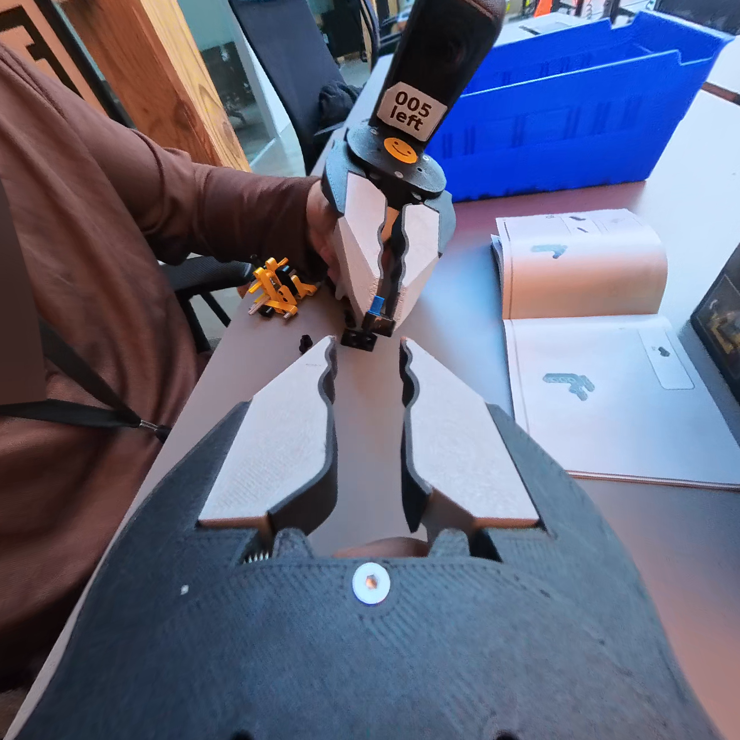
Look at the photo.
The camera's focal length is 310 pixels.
<question>Is the spot at x=364, y=241 farther from the camera than the spot at x=134, y=318, or is it the other way around?</question>
<answer>the spot at x=134, y=318</answer>
<question>Work out how far the spot at x=282, y=92 is from the camera's viewpoint.</question>
<answer>approximately 105.7cm</answer>
<question>Which is at a greater distance from the camera, the spot at x=433, y=5 or the spot at x=195, y=106?</question>
<answer>the spot at x=195, y=106</answer>
<question>How far back from the lens is the spot at x=111, y=320?</question>
<answer>approximately 28.1cm</answer>
<question>what is distance of the spot at x=380, y=402 to the camera</question>
<answer>approximately 21.9cm</answer>
<question>Distance between the spot at x=282, y=92 and the spot at x=364, y=241 please</question>
<answer>approximately 128.3cm</answer>
